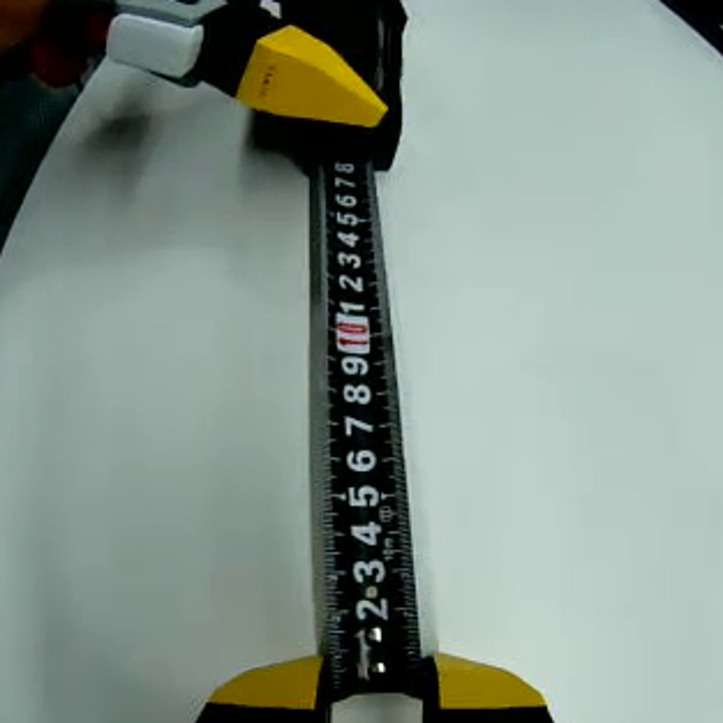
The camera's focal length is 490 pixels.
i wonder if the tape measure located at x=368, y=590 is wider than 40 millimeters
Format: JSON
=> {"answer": false}
